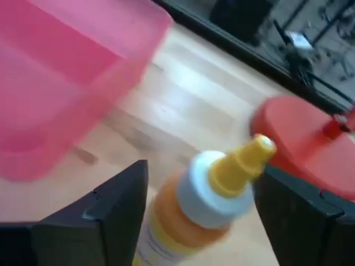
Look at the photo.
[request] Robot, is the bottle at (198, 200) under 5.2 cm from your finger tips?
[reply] Yes
